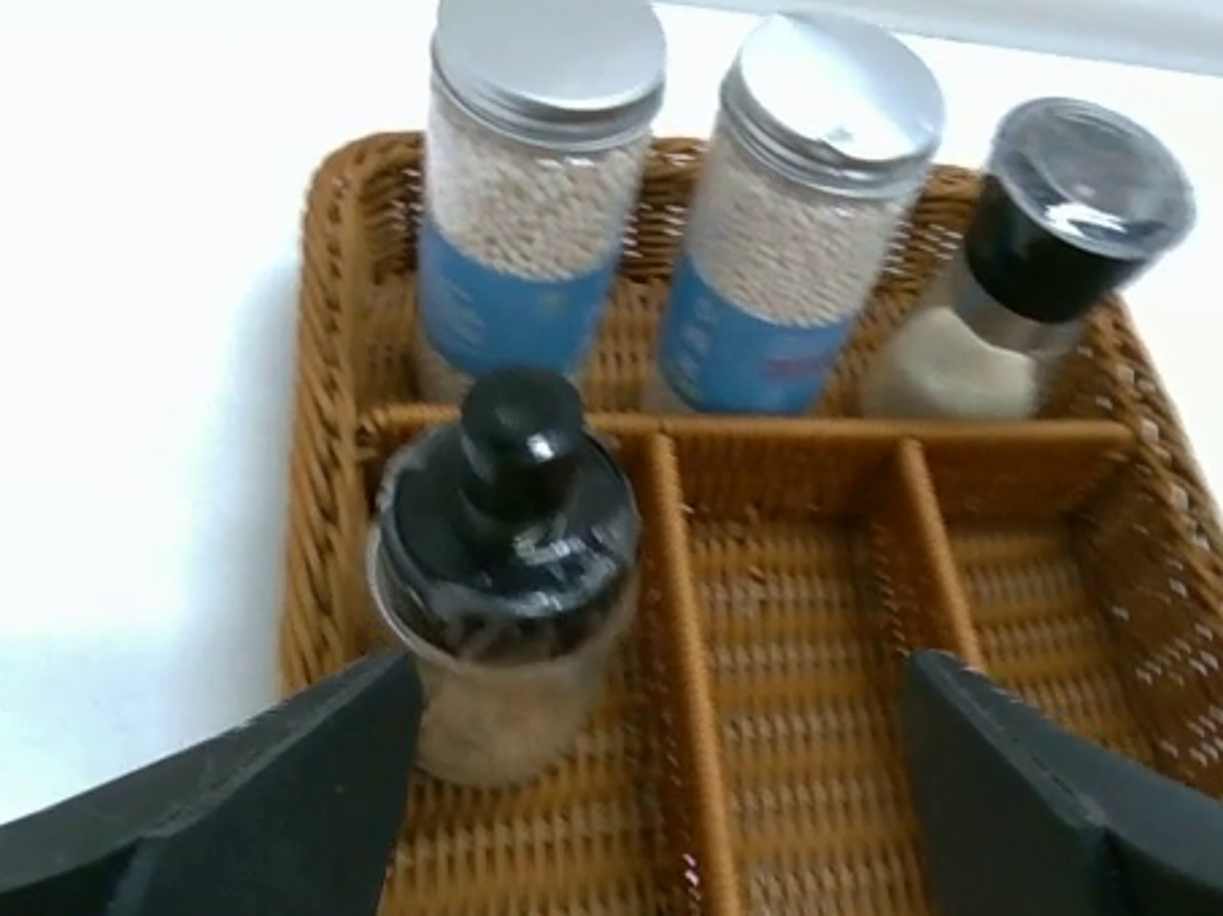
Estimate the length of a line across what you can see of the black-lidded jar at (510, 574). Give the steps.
Physical size ≈ 6.2 cm
Endpoints: (380, 612), (639, 538)
Apparent size = √((639 − 380)² + (612 − 538)²) = 269 px
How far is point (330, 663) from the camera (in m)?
0.265
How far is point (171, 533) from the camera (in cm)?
33.5
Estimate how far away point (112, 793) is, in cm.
9.3
